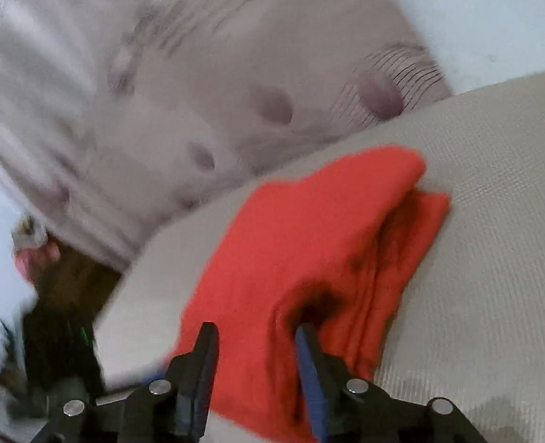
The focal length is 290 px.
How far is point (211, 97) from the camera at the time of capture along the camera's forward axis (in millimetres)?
398

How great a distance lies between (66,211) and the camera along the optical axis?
874mm

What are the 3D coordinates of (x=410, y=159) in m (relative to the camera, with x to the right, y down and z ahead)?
(0.101, -0.048, 0.197)

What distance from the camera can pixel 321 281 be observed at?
0.171 metres

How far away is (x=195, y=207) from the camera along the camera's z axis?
69.3cm

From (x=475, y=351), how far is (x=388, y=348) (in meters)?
0.056

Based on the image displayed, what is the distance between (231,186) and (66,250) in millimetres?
1012

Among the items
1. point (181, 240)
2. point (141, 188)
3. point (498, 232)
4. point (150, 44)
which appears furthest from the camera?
point (141, 188)

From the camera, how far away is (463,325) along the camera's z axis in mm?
134

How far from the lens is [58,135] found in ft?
1.963

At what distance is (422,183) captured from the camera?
23.7cm

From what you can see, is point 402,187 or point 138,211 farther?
point 138,211

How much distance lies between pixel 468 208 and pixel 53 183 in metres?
1.106

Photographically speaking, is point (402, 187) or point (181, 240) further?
point (181, 240)

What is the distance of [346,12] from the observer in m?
0.269

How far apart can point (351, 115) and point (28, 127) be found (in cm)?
84.3

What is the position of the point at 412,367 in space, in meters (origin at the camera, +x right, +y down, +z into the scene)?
(0.082, 0.080, 0.138)

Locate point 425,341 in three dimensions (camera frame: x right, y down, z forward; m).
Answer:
(0.091, 0.067, 0.145)

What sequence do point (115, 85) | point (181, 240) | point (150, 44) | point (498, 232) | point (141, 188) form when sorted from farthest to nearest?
point (141, 188), point (181, 240), point (115, 85), point (150, 44), point (498, 232)

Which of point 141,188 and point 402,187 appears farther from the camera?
point 141,188

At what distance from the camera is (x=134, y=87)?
47.1cm

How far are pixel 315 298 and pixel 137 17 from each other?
408mm

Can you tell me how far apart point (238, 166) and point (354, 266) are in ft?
1.398
